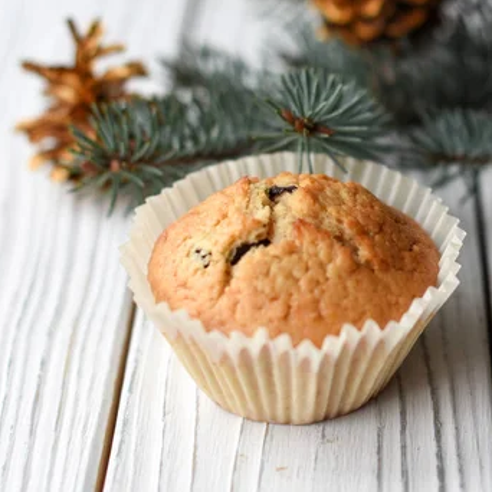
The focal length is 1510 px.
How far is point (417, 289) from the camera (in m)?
0.332
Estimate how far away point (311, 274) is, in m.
0.323
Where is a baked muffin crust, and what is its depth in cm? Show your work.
Position in the image: (292, 259)
Edges: (148, 262), (436, 256)
Apparent span = √((436 − 148)² + (262 − 256)²) = 288 px
True span ≈ 6.3 cm
Distance from the camera = focal length × true span ÷ apparent span = 1510 × 6.3 ÷ 288 = 33.0 cm
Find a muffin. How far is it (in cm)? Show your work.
Position in the image: (291, 279)
Edges: (130, 285), (458, 271)
Apparent span = √((458 − 130)² + (285 − 271)²) = 328 px
True span ≈ 7.1 cm
Distance from the camera = focal length × true span ÷ apparent span = 1510 × 7.1 ÷ 328 = 32.7 cm
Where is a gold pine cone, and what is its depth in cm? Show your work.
Position in the image: (75, 97)
Edges: (35, 167), (102, 25)
Apparent span = √((102 − 35)² + (167 − 25)²) = 157 px
True span ≈ 4.1 cm
Distance from the camera = focal length × true span ÷ apparent span = 1510 × 4.1 ÷ 157 = 39.4 cm
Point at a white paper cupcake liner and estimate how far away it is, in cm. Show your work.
Position in the image: (276, 360)
Edges: (144, 311), (455, 288)
Apparent span = √((455 − 144)² + (311 − 288)²) = 312 px
True span ≈ 6.8 cm
Distance from the camera = focal length × true span ÷ apparent span = 1510 × 6.8 ÷ 312 = 32.9 cm
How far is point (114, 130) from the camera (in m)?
0.361
